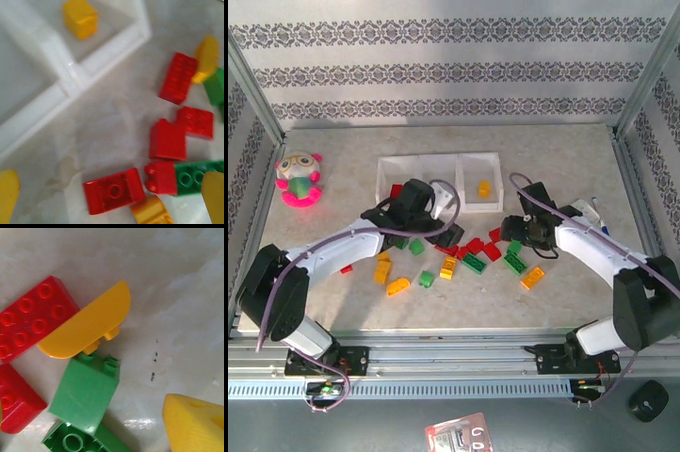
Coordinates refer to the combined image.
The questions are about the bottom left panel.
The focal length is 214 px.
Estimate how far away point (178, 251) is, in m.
0.14
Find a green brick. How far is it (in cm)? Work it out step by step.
Location: (87, 390)
Edges: (62, 377), (110, 400)
Span in pixels = √((110 - 62)² + (400 - 377)²) = 53 px
Physical span ≈ 3.1 cm
Distance from the camera = focal length × physical span / span in pixels = 214 × 3.1 / 53 = 12.5 cm
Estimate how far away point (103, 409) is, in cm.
12.5
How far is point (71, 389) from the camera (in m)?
0.13
